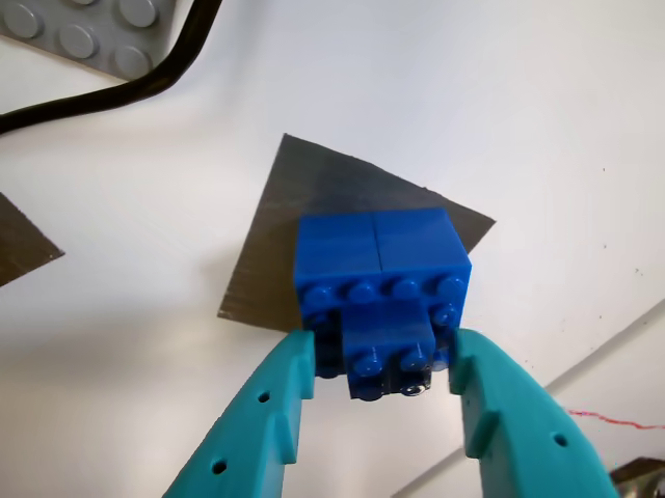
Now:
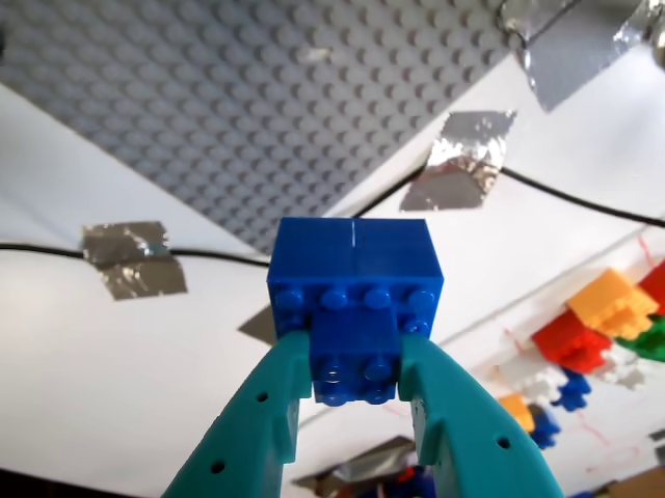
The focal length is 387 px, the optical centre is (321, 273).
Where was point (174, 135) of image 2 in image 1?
out of view
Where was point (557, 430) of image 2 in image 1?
out of view
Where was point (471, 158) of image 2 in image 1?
out of view
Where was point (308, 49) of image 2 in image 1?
out of view
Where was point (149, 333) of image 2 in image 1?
[76, 351]
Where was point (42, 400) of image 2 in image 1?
[40, 470]
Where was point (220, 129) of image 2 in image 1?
out of view
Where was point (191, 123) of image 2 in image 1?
out of view
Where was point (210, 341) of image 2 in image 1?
[193, 347]
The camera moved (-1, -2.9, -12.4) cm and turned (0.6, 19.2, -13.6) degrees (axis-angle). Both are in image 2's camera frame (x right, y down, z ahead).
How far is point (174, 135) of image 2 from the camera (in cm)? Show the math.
Same point in image 1: out of view, so can't triangulate
Depth ≈ 14.3 cm
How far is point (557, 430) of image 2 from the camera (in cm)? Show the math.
Same point in image 1: out of view, so can't triangulate
Depth ≈ 34.8 cm
